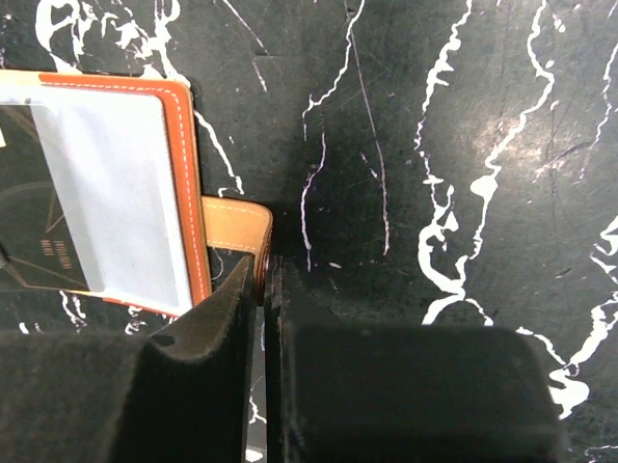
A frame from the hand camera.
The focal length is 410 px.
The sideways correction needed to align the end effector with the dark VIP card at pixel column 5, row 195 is 10 cm to the left.
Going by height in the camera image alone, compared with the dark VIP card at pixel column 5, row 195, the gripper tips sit lower.
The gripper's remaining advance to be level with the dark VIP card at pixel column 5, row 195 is 3 cm.
